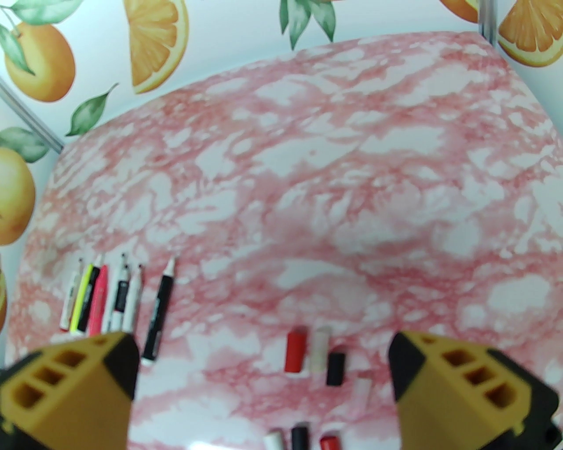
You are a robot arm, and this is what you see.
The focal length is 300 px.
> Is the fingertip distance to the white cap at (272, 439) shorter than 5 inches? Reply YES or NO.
NO
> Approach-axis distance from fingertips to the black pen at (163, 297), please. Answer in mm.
Approx. 177 millimetres
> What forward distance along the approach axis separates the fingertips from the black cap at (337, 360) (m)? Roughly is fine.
Approx. 0.08 metres
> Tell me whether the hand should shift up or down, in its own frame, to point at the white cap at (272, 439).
Down
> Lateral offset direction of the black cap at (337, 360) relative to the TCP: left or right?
Right
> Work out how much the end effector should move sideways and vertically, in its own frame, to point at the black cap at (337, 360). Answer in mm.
Right 59 millimetres, then down 127 millimetres
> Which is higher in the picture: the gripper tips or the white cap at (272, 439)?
The gripper tips
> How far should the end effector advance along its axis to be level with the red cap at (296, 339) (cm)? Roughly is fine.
Approx. 10 centimetres
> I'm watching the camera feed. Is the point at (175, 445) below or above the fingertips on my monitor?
Below
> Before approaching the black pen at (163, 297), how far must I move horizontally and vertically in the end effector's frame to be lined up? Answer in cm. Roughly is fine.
Left 12 centimetres, then down 15 centimetres
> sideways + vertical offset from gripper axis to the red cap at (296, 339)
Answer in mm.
Right 26 millimetres, then down 125 millimetres
